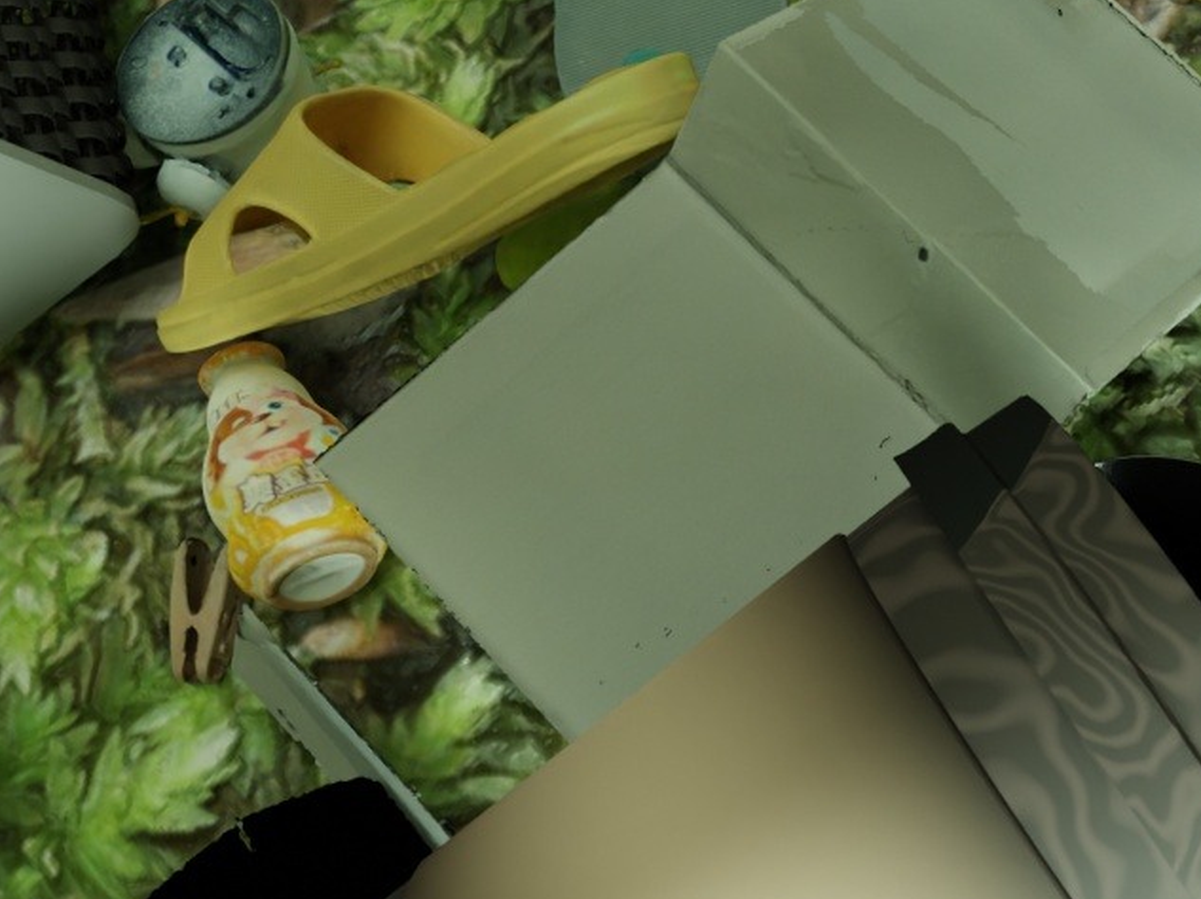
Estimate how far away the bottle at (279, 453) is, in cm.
69.0
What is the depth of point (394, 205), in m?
0.621
